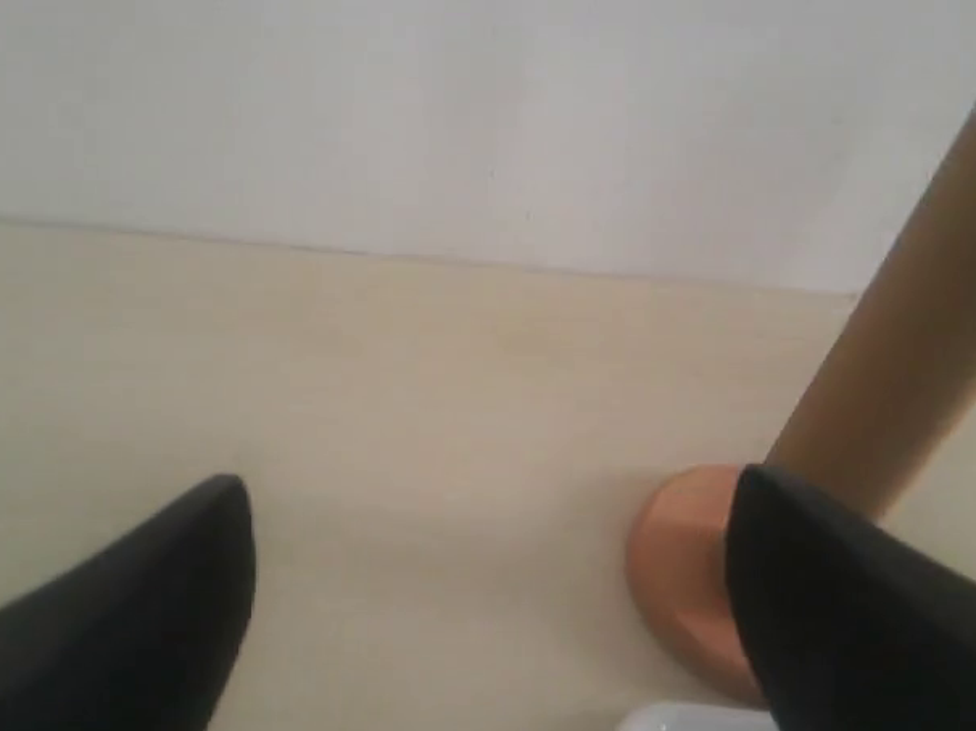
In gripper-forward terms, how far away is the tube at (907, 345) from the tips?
16.5 centimeters
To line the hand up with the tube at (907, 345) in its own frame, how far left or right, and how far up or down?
right 14.5 centimeters / down 2.6 centimeters
